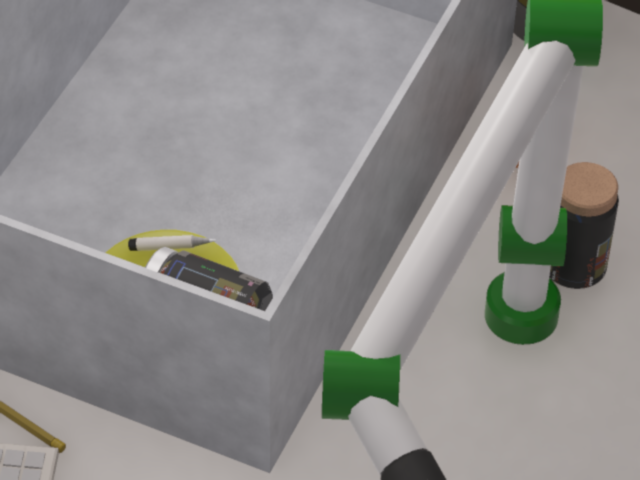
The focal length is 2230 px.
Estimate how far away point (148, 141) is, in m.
2.25
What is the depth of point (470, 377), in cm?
206.6
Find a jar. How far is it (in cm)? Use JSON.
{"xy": [587, 224], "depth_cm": 205.7}
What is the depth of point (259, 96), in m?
2.29
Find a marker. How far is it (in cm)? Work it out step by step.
Location: (166, 242)
Endpoints: (128, 244), (215, 240)
Apparent span = sqrt((215 - 128)^2 + (244 - 240)^2) = 87 px
Real span ≈ 8.5 cm
Distance = focal length * real span / apparent span = 2230 * 8.5 / 87 = 217.9 cm
